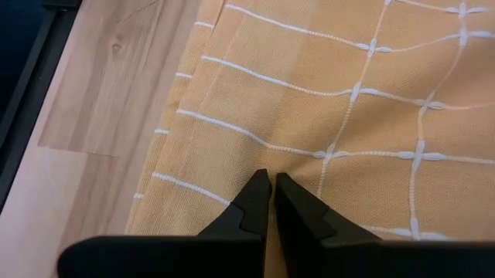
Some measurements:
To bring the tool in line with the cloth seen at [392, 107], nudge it right.
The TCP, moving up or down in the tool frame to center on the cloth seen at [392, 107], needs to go 0.031 m up.
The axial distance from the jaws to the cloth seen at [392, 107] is 0.013 m.
